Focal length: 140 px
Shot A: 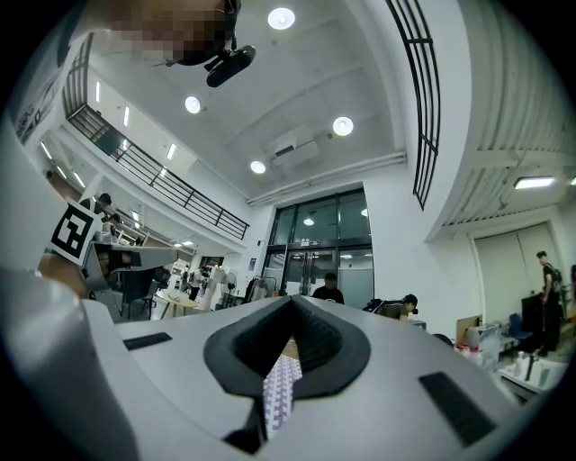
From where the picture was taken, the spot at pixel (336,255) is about 340 centimeters away.
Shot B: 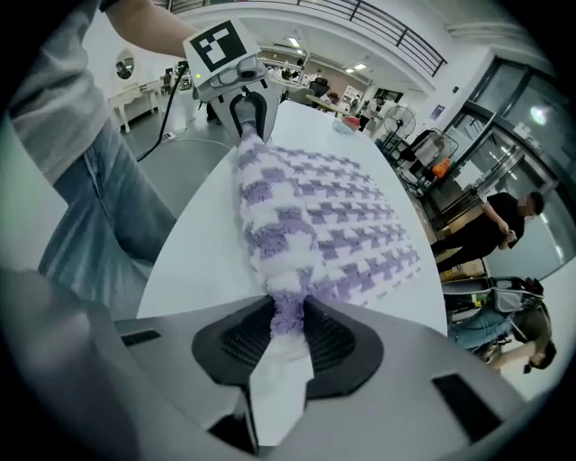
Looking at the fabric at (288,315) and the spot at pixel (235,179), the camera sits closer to the fabric at (288,315).
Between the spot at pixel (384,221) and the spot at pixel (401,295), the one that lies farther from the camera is the spot at pixel (384,221).
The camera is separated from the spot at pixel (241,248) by 16 centimeters.
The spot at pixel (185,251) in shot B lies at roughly 14 centimeters from the camera.
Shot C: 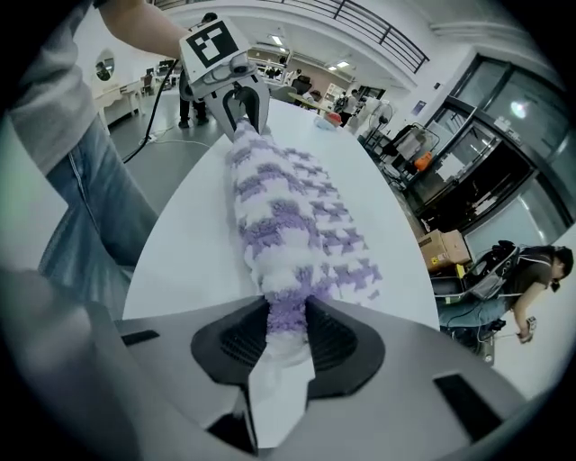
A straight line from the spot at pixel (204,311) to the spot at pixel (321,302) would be 8 centimeters long.
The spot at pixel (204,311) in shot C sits 7 centimeters from the camera.
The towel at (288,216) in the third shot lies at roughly 12 centimeters from the camera.
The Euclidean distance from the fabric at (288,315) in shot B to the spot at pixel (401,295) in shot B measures 21 centimeters.
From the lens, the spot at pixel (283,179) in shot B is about 15 centimeters away.
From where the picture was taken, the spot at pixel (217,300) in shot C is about 12 centimeters away.
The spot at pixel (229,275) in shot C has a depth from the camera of 13 centimeters.
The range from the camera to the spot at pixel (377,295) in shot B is 17 centimeters.
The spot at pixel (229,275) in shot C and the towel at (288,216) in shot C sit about 9 centimeters from each other.
